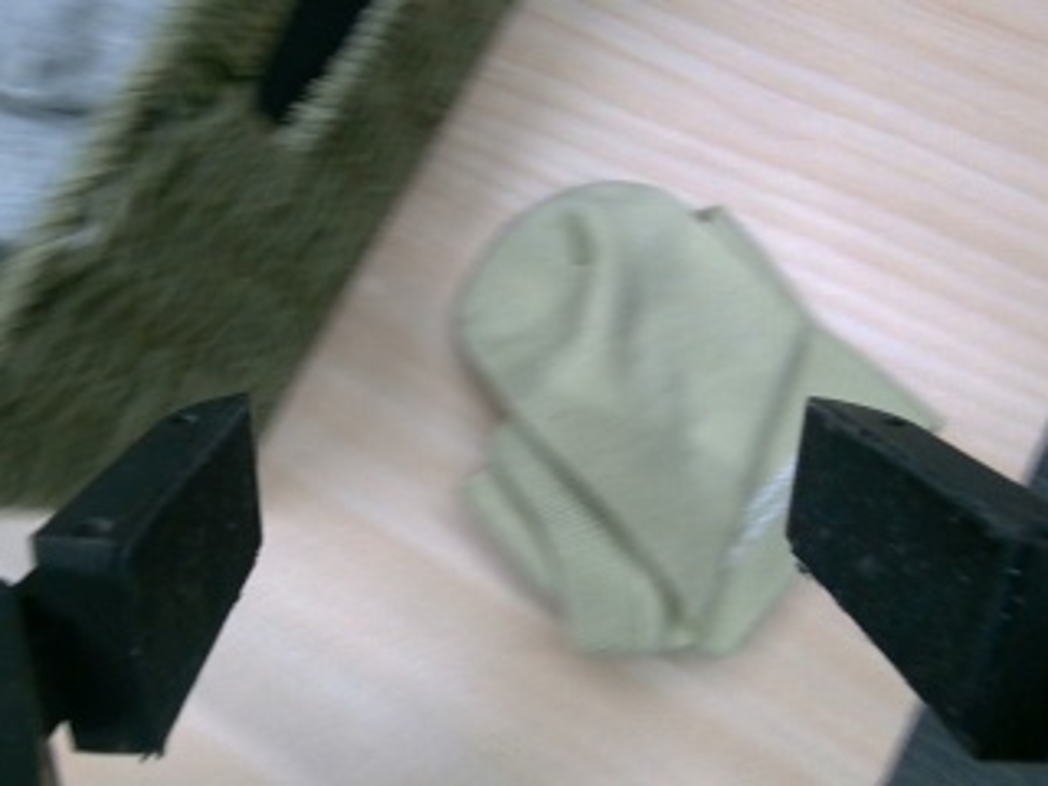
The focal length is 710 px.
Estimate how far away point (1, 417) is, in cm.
11.8
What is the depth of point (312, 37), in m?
0.23
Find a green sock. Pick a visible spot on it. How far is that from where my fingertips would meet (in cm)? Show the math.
Where the fingertips would meet: at (517, 434), depth ≈ 11.2 cm
Green sock: at (636, 407), depth ≈ 20.9 cm
Forward = object depth − fingertip depth = 20.9 − 11.2 = 9.7 cm
Right of the fingertips ≈ 4.3 cm
Down from the fingertips ≈ -0.2 cm
Straight-line distance = √(forward² + right² + down²) = √(9.7² + 4.3² + (-0.2)²) = 10.6 cm
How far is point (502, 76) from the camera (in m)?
0.23
